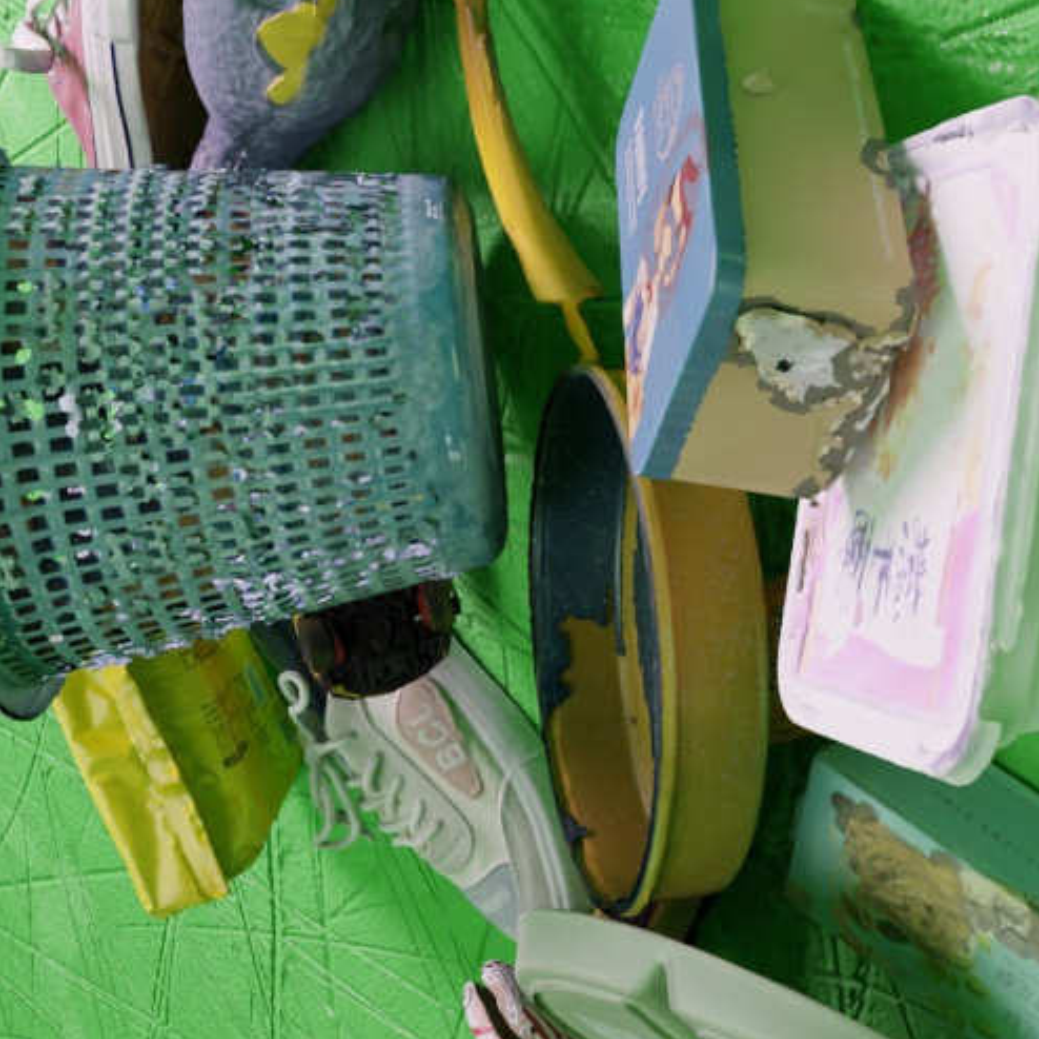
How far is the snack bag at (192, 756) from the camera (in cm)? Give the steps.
Opposite edges: (113, 666), (214, 900)
Physical size ≈ 12.6 cm
Size in pixels = sqrt((214 - 113)^2 + (900 - 666)^2) = 255 px
Focal length ≈ 1930 px
Distance = focal length * physical size / size in pixels = 1930 * 12.6 / 255 = 95.4 cm
